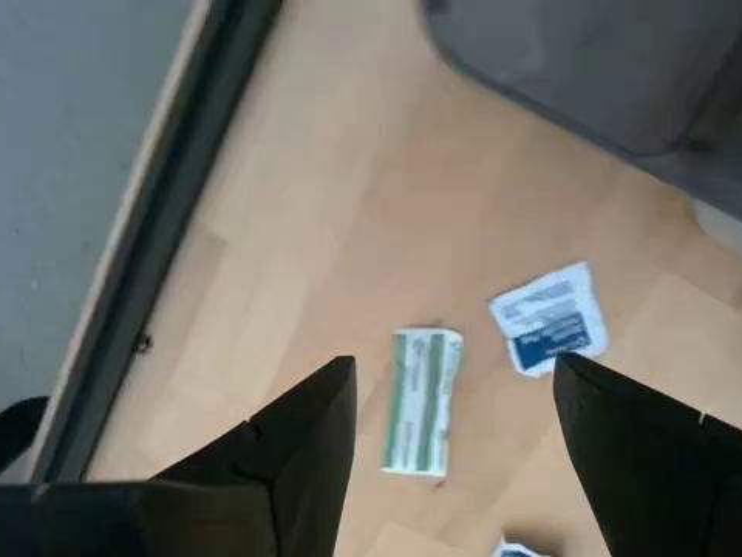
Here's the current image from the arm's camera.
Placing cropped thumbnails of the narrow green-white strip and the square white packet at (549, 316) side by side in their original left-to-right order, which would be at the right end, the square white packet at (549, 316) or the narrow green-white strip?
the square white packet
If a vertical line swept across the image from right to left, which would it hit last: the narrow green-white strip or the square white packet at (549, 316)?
the narrow green-white strip
